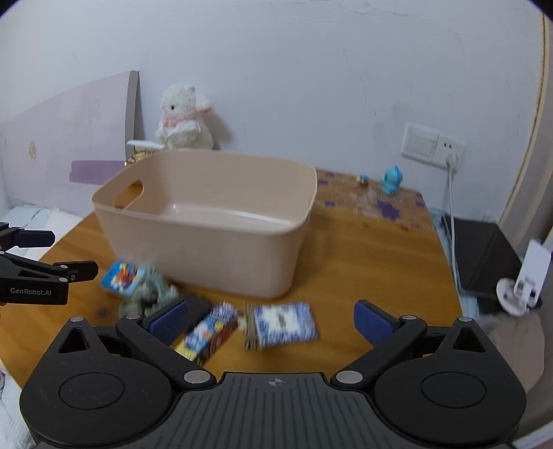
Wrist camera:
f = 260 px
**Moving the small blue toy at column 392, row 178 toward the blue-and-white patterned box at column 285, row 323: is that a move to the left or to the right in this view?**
left

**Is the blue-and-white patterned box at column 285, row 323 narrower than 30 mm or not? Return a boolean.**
false

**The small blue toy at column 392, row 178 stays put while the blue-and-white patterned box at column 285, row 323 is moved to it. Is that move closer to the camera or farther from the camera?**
farther

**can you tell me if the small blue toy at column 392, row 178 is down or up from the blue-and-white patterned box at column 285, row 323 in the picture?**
up

